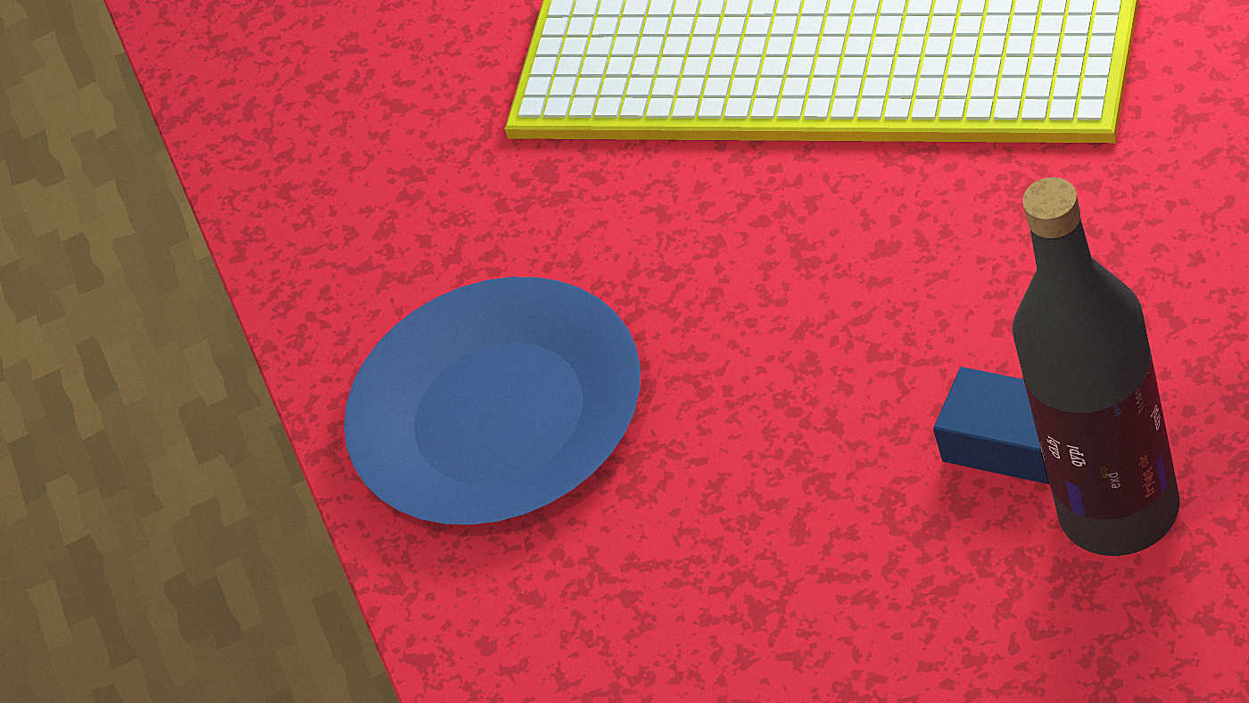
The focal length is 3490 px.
Going straight from the plate at (492, 401) to the block at (989, 426) covers 35cm.
Going straight from the bottle at (1092, 386) to the surface at (83, 85) covers 213cm.
Going straight from the surface at (945, 46) to the keyboard at (826, 70) covers 8cm.
Going straight from the surface at (769, 543) to the surface at (853, 625) covers 9cm.
